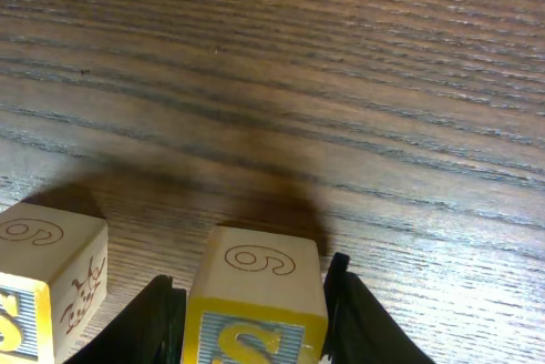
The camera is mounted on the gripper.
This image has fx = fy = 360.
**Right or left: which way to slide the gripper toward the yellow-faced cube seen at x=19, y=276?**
left

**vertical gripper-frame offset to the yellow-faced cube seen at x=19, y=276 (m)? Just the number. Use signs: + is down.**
-0.014

